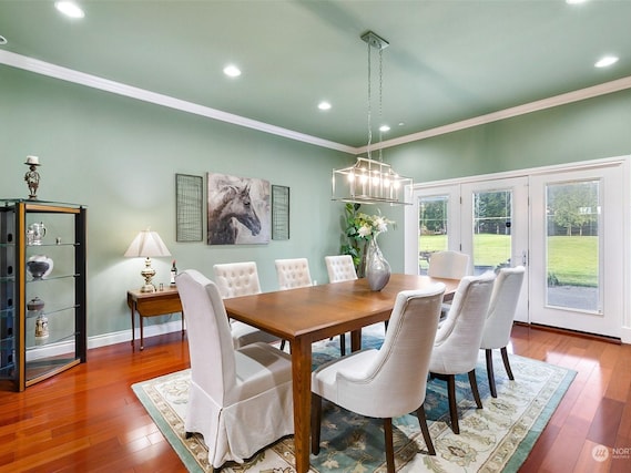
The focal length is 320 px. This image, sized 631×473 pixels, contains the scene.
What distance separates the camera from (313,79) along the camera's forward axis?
346 centimetres

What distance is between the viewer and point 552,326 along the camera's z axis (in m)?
4.06

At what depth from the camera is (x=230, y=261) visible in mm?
4488

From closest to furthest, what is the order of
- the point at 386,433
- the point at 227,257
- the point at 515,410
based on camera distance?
the point at 386,433 < the point at 515,410 < the point at 227,257

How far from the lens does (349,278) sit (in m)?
3.90

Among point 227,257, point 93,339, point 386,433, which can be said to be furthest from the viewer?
point 227,257

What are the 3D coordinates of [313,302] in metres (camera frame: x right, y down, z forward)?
(-0.02, 0.49, 2.32)

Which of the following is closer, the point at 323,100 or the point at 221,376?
the point at 221,376

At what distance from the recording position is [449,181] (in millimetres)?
4954

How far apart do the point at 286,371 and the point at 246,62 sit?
285cm

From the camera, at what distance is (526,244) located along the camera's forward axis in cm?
423

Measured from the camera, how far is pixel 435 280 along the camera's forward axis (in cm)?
343

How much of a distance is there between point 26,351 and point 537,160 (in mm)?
6011

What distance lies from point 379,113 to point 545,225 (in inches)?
104

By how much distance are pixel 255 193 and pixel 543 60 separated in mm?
3697

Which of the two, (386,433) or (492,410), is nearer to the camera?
(386,433)

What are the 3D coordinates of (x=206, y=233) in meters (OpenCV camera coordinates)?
(-1.46, -0.04, 4.26)

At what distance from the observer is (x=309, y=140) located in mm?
5466

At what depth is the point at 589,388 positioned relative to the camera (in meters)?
2.53

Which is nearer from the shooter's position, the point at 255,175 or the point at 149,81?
the point at 149,81

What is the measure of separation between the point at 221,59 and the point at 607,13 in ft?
10.5

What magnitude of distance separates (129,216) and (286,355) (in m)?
2.73

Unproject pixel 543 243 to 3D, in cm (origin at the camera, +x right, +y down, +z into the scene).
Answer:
(298, 9, 408)
